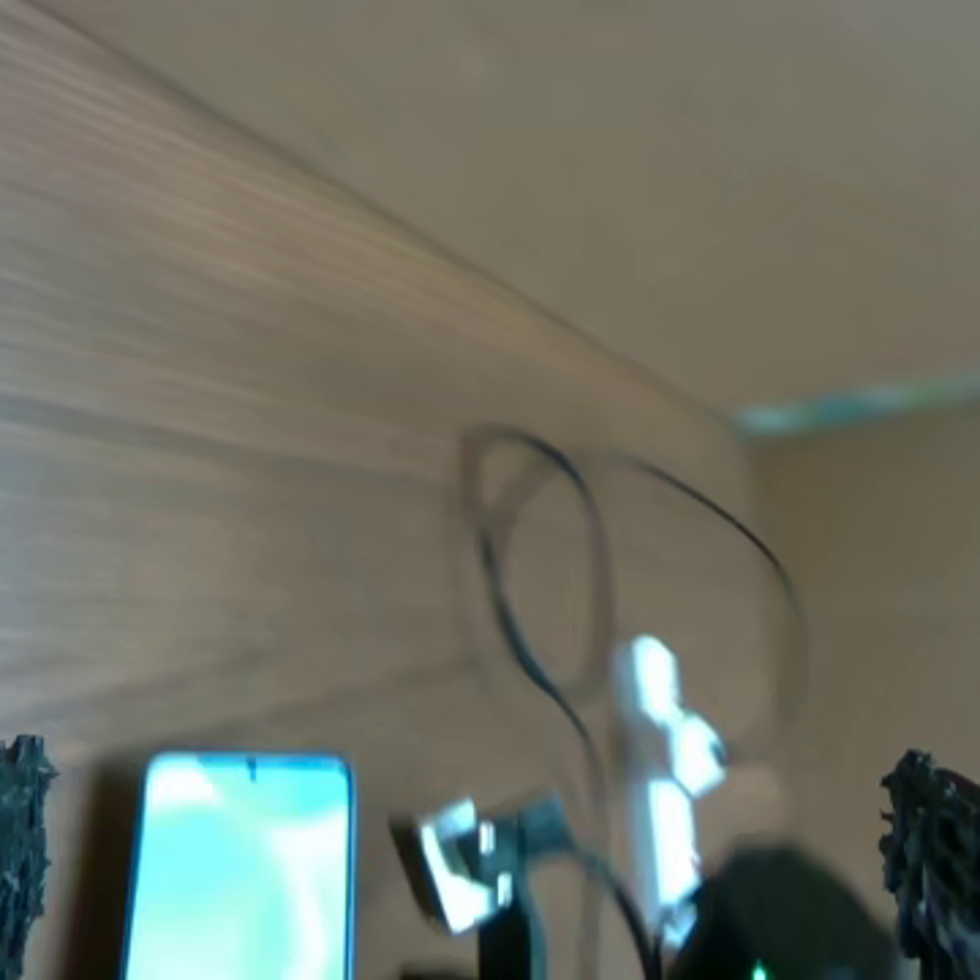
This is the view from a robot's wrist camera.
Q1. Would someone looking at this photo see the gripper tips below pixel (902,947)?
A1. No.

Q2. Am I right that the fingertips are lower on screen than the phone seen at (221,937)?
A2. No.

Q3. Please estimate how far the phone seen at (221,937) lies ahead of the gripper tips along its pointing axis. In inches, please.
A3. Approx. 5.7 inches.

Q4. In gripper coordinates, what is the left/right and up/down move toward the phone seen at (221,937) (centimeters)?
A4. Left: 9.2 centimeters; down: 21.4 centimeters.

